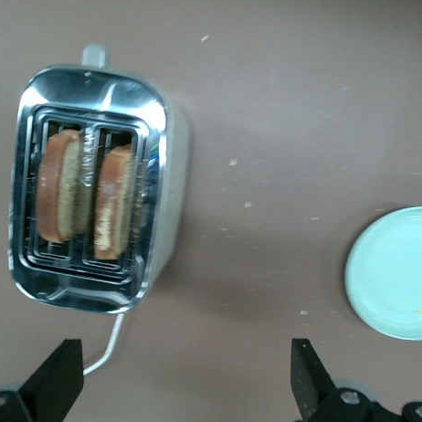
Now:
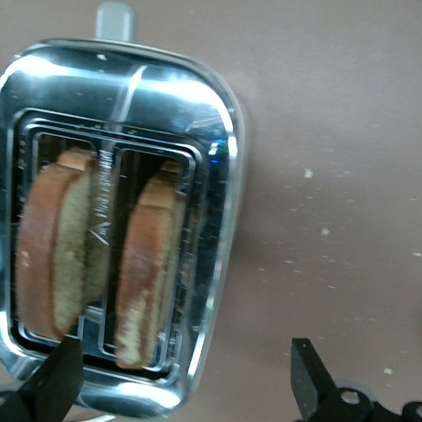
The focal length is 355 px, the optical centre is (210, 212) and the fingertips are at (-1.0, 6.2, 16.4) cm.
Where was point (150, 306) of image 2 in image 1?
[116, 206]
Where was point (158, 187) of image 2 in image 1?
[120, 149]
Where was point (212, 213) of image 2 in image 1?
[154, 163]
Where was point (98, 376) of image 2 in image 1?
[81, 281]
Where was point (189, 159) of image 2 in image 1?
[139, 132]
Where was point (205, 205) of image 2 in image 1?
[150, 160]
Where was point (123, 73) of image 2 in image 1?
[100, 83]
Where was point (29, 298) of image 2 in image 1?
[44, 207]
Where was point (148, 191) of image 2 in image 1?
[114, 150]
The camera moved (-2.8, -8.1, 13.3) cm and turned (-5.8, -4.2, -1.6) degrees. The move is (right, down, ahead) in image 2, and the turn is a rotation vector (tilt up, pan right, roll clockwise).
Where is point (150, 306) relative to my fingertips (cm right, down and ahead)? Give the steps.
In image 1: (116, 206)
Lens distortion: small
Without the rotation = (116, 206) rotated by (5.8, 4.2, 1.6) degrees = (144, 168)
Disparity in y = 168 - 306 = -138 px
Pixels from centre = 168 - 212 = -44 px
Depth = (focal length * move down - pixels from centre * move ahead) / disparity = (355 * (-8.1) - (-44) * 13.3) / (-138) = (-2875.5 - (-585.2)) / (-138) = -2290.3 / (-138) = 16.6 cm
Right of the camera = (x - centre x) * depth / focal length = (150 - 210) * 16.6 / 355 = -2.8 cm
Down from the camera = (y - centre y) * depth / focal length = (306 - 212) * 16.6 / 355 = 4.4 cm
From the fingertips = (right, down, depth) - fingertips = (-2.8, 4.4, 16.6) - (-1.0, 6.2, 16.4) = (-1.8, -1.8, 0.2) cm
If I closed now, would that point be between the fingertips? maybe
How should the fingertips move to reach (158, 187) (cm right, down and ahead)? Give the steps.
In image 1: (120, 149)
Lens distortion: small
Without the rotation = (120, 149) rotated by (5.8, 4.2, 1.6) degrees = (148, 110)
Disparity in y = 110 - 187 = -77 px
Pixels from centre = 110 - 212 = -102 px
Depth = (focal length * move down - pixels from centre * move ahead) / disparity = (355 * (-8.1) - (-102) * 13.3) / (-77) = (-2875.5 - (-1356.6)) / (-77) = -1518.9 / (-77) = 19.7 cm
Right of the camera = (x - centre x) * depth / focal length = (158 - 210) * 19.7 / 355 = -2.9 cm
Down from the camera = (y - centre y) * depth / focal length = (187 - 212) * 19.7 / 355 = -1.4 cm
From the fingertips = (right, down, depth) - fingertips = (-2.9, -1.4, 19.7) - (-1.0, 6.2, 16.4) = (-1.9, -7.6, 3.3) cm
If I closed now, would that point be between the fingertips? no
